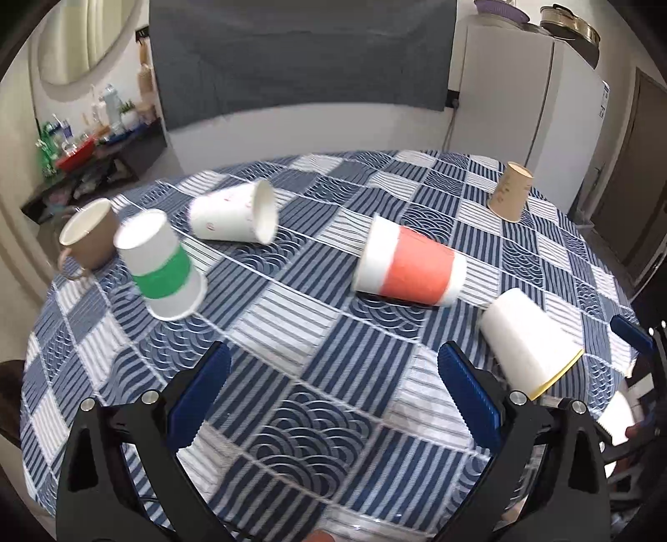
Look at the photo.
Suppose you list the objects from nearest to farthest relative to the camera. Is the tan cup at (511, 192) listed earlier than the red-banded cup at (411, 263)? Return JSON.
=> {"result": "no"}
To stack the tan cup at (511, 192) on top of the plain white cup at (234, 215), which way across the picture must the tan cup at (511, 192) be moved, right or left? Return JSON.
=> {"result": "left"}
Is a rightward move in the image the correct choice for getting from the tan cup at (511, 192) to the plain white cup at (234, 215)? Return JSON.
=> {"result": "no"}
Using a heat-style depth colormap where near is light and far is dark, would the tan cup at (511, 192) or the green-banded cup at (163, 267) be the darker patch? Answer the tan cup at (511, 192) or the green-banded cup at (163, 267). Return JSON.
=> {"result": "the tan cup"}
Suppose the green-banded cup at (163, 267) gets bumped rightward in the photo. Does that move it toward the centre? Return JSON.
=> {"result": "yes"}
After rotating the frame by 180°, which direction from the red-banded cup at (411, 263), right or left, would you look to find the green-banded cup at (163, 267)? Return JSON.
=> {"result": "right"}
